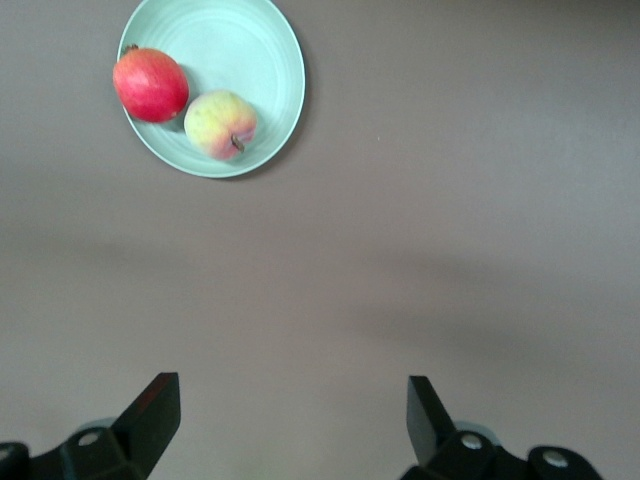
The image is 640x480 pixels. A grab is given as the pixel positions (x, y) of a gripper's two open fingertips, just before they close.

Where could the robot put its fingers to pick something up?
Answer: [[212, 163], [230, 86]]

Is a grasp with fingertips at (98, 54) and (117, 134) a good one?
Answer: No

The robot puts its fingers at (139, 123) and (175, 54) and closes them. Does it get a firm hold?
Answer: Yes

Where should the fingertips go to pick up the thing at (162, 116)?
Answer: [[144, 125], [165, 49]]

